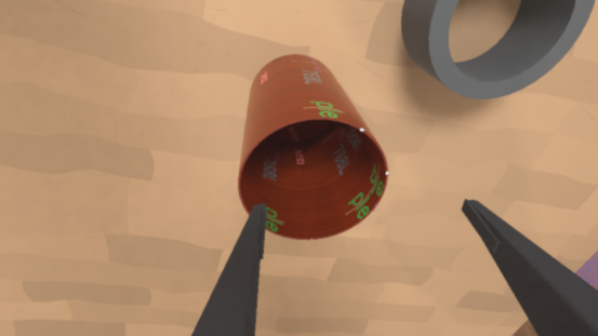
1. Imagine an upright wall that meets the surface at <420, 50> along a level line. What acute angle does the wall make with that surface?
around 0°
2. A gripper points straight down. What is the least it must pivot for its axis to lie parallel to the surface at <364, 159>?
around 1°
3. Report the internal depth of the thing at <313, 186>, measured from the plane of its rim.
around 11.3 centimetres
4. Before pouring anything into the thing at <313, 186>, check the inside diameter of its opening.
around 7.4 centimetres
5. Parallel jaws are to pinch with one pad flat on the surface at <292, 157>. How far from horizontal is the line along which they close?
around 1°
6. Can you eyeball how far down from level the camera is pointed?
around 56°
